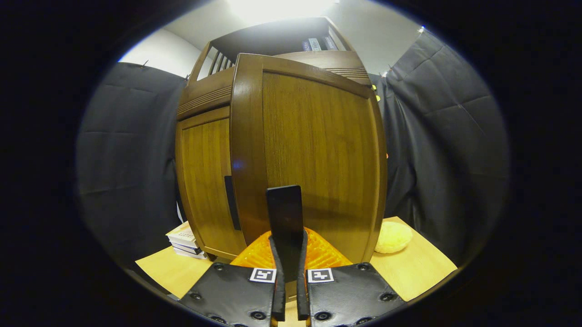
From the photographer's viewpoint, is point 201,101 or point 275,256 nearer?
point 275,256

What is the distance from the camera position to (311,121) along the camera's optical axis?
171 mm

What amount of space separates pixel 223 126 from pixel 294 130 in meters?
0.234

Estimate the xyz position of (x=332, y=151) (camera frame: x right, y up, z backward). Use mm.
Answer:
(53, 23, -185)

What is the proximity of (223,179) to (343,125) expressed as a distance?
0.294 metres

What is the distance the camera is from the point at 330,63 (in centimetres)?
25.5

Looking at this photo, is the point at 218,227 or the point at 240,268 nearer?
the point at 240,268

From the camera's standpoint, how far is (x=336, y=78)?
17.9 cm

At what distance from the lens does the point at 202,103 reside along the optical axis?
12.27 inches

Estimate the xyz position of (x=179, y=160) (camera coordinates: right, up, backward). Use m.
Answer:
(-0.333, 0.023, -0.336)

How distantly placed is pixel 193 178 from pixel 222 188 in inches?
4.07

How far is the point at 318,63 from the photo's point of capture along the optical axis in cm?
26.0

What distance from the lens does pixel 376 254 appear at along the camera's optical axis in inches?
15.47

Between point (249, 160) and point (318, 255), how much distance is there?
11.7cm

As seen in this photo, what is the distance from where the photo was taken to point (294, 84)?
6.24 inches

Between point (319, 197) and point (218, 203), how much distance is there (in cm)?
28.1

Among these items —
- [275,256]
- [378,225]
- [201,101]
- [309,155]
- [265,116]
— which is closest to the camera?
[275,256]

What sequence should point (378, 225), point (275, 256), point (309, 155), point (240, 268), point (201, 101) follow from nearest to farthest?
point (240, 268)
point (275, 256)
point (309, 155)
point (378, 225)
point (201, 101)

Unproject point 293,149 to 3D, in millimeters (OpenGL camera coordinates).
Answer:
(1, 22, -165)

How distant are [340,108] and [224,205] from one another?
348 mm

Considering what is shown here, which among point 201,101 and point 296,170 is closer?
point 296,170

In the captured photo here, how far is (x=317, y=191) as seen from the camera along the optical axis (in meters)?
0.180

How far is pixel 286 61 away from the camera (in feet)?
0.496
